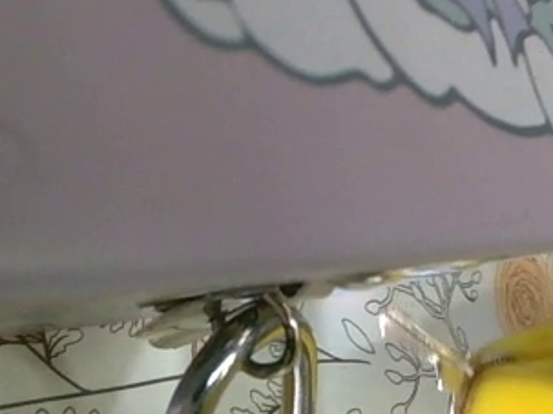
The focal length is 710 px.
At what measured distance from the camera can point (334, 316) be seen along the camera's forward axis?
0.480 ft

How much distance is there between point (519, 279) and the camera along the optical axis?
0.681ft

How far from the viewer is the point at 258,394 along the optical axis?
5.01 inches

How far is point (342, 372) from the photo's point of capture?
5.67 inches

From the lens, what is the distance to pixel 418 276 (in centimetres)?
17.1

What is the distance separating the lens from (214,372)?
8.9 cm

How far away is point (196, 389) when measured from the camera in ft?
0.295

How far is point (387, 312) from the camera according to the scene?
159mm
